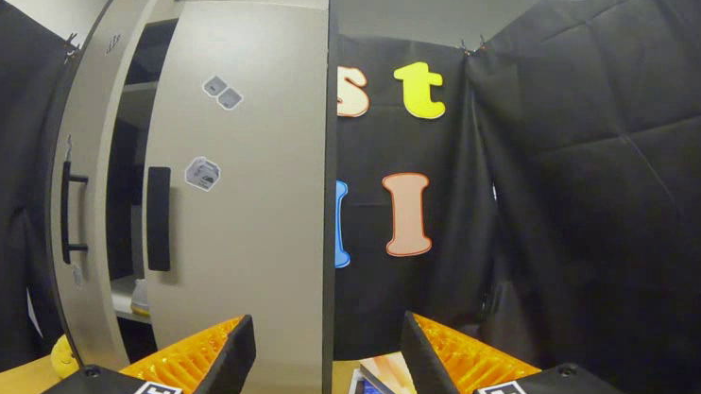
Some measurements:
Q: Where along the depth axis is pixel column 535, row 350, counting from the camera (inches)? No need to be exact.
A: Approx. 29 in
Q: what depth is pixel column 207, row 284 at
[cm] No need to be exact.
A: Approx. 36 cm
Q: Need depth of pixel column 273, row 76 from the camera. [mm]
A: Approx. 402 mm
